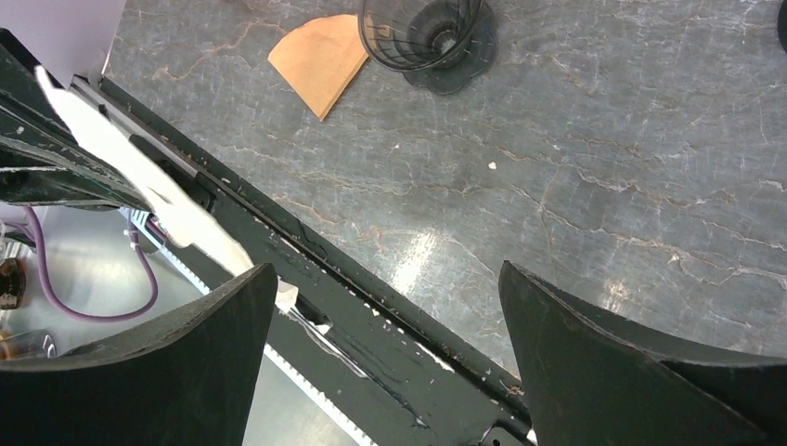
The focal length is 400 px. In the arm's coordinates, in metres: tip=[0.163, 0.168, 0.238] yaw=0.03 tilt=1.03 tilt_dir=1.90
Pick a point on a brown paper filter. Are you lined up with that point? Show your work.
Brown paper filter: pixel (318, 56)
Where the gripper would land, going straight down: (503, 258)
Offset right in the image ≈ -0.191 m
Offset up in the image ≈ 0.225 m
Image right, in the arm's axes = (cos(yaw), sin(yaw)) = (cos(0.03), sin(0.03)) = (1.000, 0.030)
Image up, in the arm's axes = (-sin(yaw), cos(yaw)) = (-0.030, 1.000)
Move = offset right · image right + offset up · image up = -0.191 · (1.000, 0.030) + 0.225 · (-0.030, 1.000) = (-0.198, 0.219) m
Goal = tip + move = (0.163, 0.168) + (-0.198, 0.219) = (-0.035, 0.387) m
Distance to move = √((-0.198)² + 0.219²) = 0.295 m
Lined up (within 0.02 m)? 0.295 ≥ 0.02, so no
